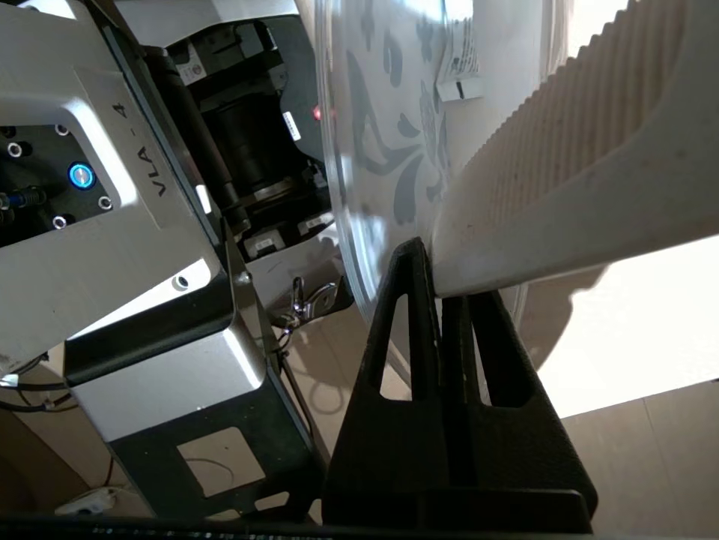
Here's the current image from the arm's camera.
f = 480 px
The distance between the lens and the spot at column 648, row 330 is 203 mm.
The distance separating the spot at column 164, row 138 and the spot at column 630, row 516 is roughly 1327 mm.
Measured from the camera, the spot at column 1, row 275 is 186 mm away.
The direct distance between the spot at column 11, row 95 and the spot at column 707, row 318 works out to 326 mm.
